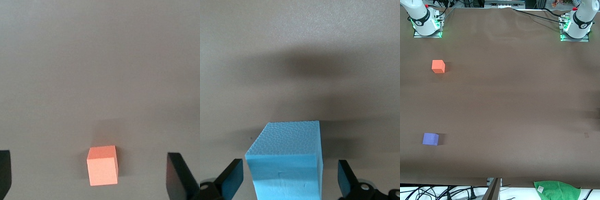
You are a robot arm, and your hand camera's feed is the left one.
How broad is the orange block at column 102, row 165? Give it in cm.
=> about 6.8 cm
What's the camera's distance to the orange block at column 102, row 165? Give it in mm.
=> about 577 mm
